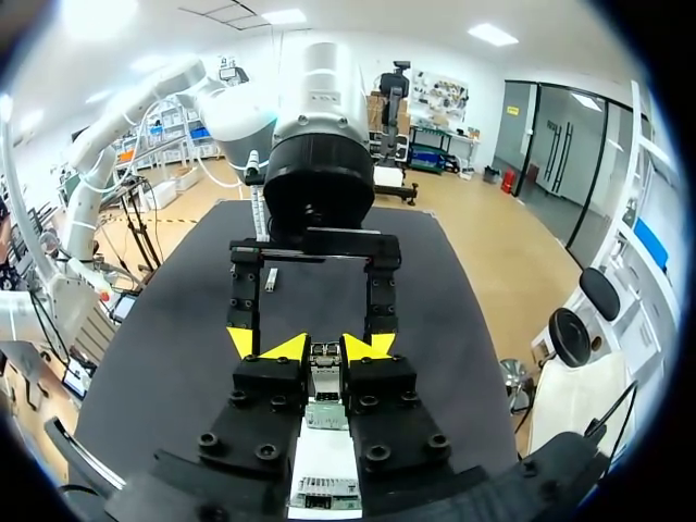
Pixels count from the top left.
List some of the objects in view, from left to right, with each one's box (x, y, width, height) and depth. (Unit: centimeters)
- cardboard box: [368, 109, 14, 23]; 288.4 cm
- cardboard box: [397, 113, 14, 23]; 290.1 cm
- red fire extinguisher: [501, 169, 14, 25]; 306.7 cm

